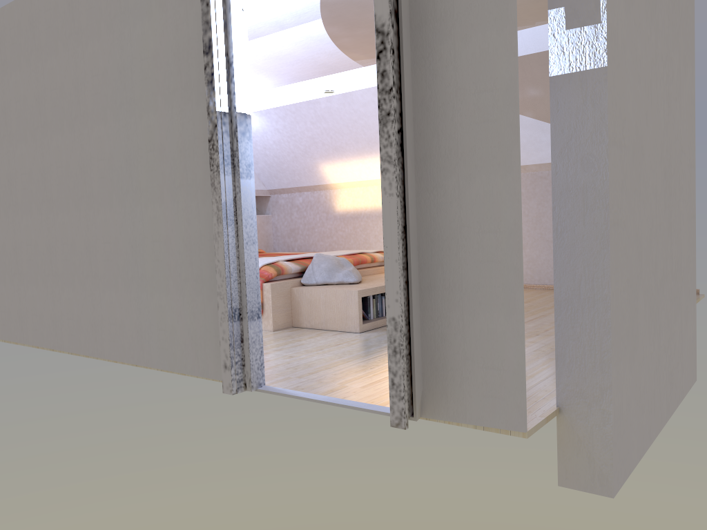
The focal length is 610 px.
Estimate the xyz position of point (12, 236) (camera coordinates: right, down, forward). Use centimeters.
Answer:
(-250, -21, 448)

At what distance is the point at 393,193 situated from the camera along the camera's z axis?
7.34 ft

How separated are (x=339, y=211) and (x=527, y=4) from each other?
3910 mm

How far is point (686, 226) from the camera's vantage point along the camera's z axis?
361 cm

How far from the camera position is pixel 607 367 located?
2338mm

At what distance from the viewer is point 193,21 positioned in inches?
122

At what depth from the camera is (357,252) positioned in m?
5.73

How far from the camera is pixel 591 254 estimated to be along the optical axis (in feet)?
7.68

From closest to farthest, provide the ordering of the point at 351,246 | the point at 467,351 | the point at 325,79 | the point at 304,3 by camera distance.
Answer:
the point at 467,351, the point at 304,3, the point at 325,79, the point at 351,246

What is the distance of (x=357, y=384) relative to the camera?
9.64ft

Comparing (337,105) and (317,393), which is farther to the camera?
(337,105)

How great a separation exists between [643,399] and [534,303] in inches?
106

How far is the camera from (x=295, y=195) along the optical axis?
8478 millimetres

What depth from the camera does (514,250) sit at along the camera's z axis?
7.08 ft

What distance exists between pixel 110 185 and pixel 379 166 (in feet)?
13.6

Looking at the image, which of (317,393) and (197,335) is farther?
(197,335)

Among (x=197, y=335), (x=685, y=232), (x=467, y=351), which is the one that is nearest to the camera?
(x=467, y=351)

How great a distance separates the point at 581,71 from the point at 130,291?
2.68 meters

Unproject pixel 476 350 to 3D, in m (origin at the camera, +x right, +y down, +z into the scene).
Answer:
(0.46, 0.32, 2.28)

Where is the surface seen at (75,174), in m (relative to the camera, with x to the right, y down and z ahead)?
(-1.76, -0.57, 3.88)

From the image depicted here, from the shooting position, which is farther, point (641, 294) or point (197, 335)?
point (197, 335)

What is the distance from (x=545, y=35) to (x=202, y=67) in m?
3.37

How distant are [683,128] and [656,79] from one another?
2.42 feet
